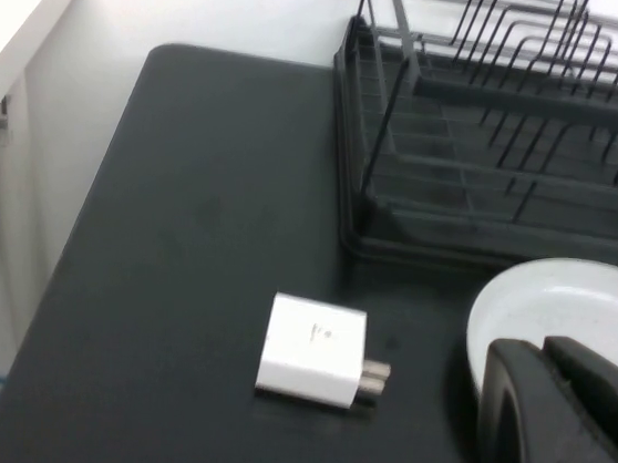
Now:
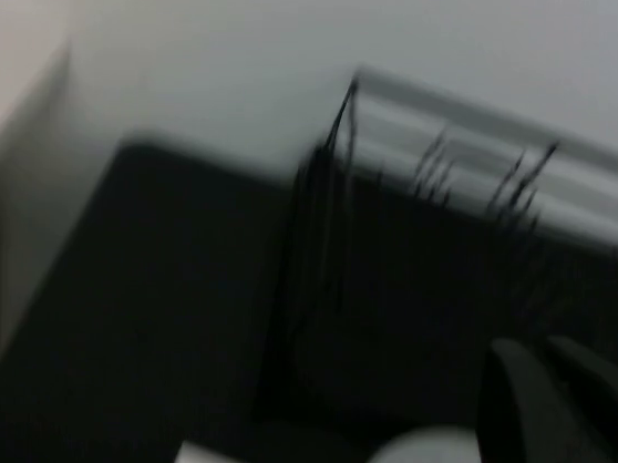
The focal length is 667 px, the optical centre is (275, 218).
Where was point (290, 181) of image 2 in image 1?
[327, 65]
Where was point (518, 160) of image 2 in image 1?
out of view
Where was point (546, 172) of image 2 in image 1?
[597, 0]
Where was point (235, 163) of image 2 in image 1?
[267, 56]
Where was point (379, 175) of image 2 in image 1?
[420, 40]
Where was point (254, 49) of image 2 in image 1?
out of view
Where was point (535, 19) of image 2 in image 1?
out of view
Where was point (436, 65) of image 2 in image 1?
out of view
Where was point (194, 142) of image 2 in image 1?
[222, 40]
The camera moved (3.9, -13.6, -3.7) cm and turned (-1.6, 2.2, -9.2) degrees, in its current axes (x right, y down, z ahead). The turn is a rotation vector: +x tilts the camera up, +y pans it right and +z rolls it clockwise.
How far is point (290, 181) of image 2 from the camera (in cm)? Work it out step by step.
In image 1: (327, 65)
Lens distortion: small
Without the rotation = (327, 65) rotated by (1.6, -2.2, 9.2) degrees = (327, 54)
Parallax in y = 54 - 181 = -127 px
Pixels from centre = 54 - 218 = -164 px
Depth = (focal length * move down - pixels from centre * move ahead) / parallax = (667 * (-13.6) - (-164) * (-3.7)) / (-127) = (-9071.2 - 606.8) / (-127) = -9678 / (-127) = 76.2 cm
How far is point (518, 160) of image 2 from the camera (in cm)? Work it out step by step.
In image 1: out of view, so can't triangulate
Estimated depth ≈ 71.5 cm
